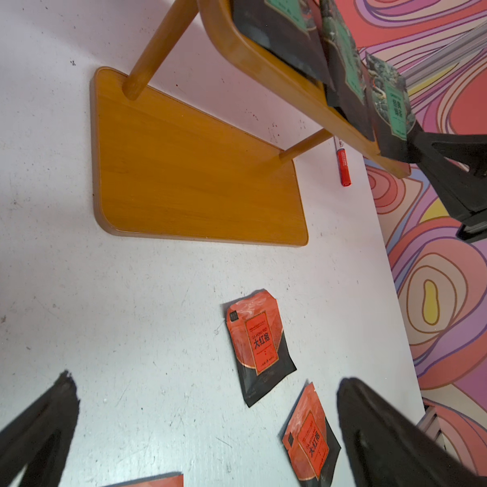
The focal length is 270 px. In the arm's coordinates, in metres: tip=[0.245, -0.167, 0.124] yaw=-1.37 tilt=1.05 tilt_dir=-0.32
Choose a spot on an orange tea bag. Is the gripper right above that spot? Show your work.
Orange tea bag: pixel (255, 328)
Where the gripper would land: (92, 377)
Offset right in the picture: about 0.155 m
Offset up in the picture: about 0.036 m
Picture right, in the arm's axes = (cos(yaw), sin(yaw)) = (cos(-1.37), sin(-1.37)) = (0.199, -0.980)
Picture up, in the arm's axes = (-sin(yaw), cos(yaw)) = (0.980, 0.199)
Move = offset right * picture right + offset up * picture up = 0.155 * (0.199, -0.980) + 0.036 * (0.980, 0.199) = (0.066, -0.145) m
Goal = tip + move = (0.245, -0.167) + (0.066, -0.145) = (0.311, -0.312) m
Length of the move = sqrt(0.066^2 + (-0.145)^2) = 0.159 m
Lined up (within 0.02 m)? 0.159 >= 0.02, so no
